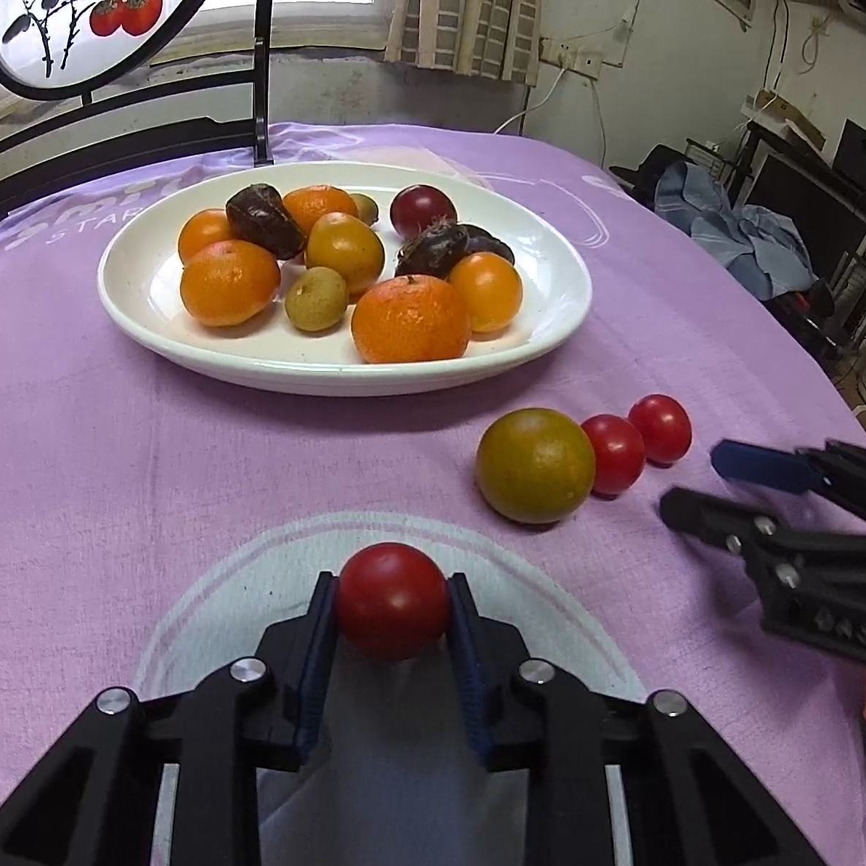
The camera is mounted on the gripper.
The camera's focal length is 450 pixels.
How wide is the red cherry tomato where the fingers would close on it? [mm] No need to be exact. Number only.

27

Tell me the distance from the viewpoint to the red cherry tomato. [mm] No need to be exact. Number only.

102

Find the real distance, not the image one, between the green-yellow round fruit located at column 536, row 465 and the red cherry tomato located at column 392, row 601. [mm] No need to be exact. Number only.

58

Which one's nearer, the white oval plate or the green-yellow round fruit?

green-yellow round fruit

